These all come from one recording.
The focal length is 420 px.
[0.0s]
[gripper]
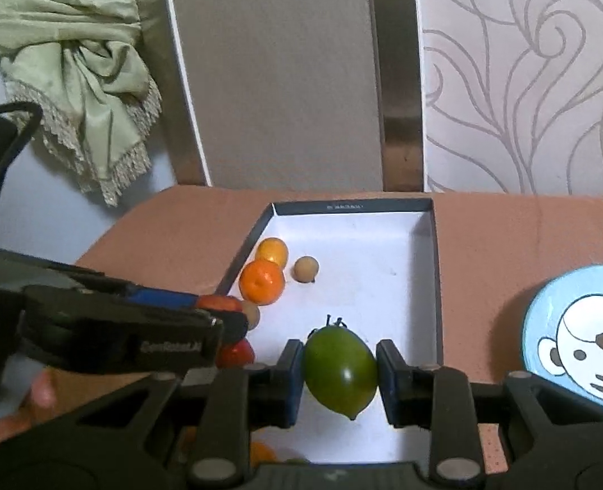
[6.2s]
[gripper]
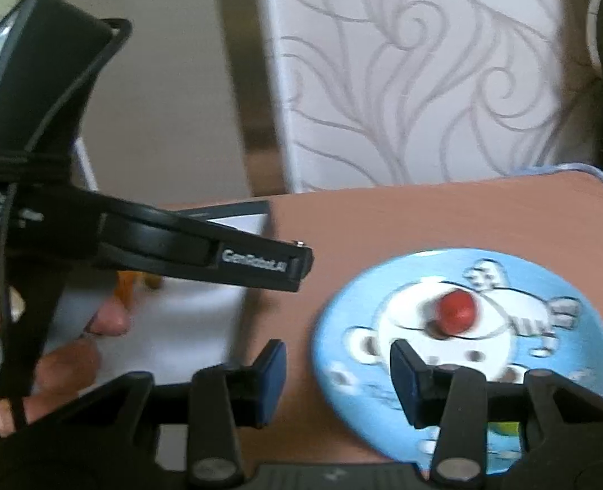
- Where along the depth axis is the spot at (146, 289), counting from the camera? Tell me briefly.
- Depth: 0.398 m.
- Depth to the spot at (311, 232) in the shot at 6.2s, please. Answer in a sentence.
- It's roughly 0.453 m from the lens.
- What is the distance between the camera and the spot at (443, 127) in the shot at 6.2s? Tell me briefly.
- Roughly 0.575 m.
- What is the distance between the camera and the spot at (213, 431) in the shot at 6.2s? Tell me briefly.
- 0.068 m.
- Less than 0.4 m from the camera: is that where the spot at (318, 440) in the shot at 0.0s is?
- Yes.
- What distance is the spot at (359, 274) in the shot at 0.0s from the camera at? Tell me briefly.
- 0.383 m or so.
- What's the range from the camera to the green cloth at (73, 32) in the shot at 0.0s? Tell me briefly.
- Close to 0.441 m.
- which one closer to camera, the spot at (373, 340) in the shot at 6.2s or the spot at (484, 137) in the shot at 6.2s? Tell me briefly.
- Looks like the spot at (373, 340) in the shot at 6.2s.
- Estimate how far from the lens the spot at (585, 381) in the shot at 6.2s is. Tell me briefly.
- Roughly 0.216 m.
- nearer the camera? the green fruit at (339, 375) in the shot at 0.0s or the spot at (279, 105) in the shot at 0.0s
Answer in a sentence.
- I'd say the green fruit at (339, 375) in the shot at 0.0s.
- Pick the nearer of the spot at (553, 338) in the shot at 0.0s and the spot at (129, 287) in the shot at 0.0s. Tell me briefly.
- Going with the spot at (129, 287) in the shot at 0.0s.
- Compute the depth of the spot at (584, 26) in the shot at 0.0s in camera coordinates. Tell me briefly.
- Roughly 0.412 m from the viewpoint.
